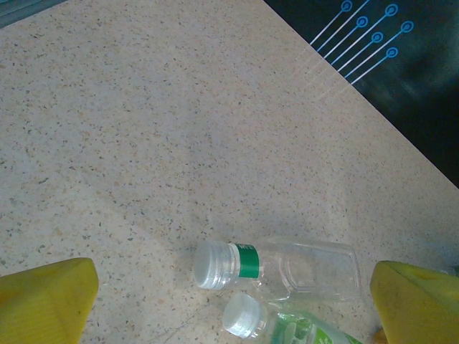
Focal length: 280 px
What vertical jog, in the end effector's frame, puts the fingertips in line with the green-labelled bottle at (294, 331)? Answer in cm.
down 15.6

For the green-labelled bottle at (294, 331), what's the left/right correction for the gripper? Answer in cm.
right 5.3

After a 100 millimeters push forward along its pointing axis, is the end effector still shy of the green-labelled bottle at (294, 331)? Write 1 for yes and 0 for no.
0

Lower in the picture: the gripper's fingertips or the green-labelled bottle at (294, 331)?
the green-labelled bottle at (294, 331)

